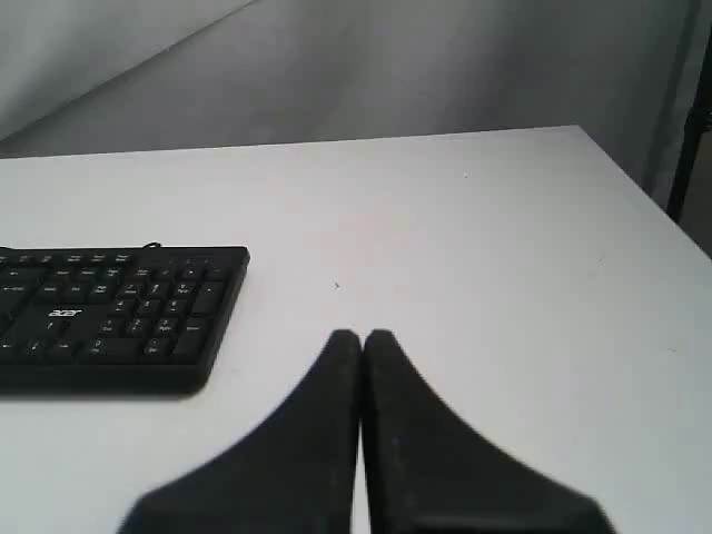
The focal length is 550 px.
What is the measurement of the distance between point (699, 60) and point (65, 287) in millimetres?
864

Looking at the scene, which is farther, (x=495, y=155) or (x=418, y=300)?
(x=495, y=155)

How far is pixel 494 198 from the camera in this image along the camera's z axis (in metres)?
0.53

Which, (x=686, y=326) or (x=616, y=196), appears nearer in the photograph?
(x=686, y=326)

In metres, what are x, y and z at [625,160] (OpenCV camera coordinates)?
(0.433, -0.135, 0.885)

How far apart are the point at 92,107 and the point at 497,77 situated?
2.036 ft

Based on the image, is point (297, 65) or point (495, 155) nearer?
point (495, 155)

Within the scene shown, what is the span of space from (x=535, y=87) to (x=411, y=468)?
0.86m

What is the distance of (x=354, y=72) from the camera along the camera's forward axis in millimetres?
836

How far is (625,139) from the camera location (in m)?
0.86

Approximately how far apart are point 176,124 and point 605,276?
0.69 m

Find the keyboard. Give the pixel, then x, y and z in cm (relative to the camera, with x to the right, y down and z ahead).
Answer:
(112, 317), at (-16.3, 4.9, 37.2)

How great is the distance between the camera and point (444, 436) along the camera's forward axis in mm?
73

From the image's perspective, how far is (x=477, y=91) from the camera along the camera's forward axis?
33.24 inches

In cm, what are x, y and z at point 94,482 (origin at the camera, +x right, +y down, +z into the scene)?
(-13.8, 12.6, 29.3)

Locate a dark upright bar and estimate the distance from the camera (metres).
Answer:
[689,134], 0.754 metres

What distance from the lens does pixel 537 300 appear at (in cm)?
39.8

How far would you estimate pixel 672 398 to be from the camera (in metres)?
0.32

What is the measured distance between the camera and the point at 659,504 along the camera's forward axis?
26.8 centimetres
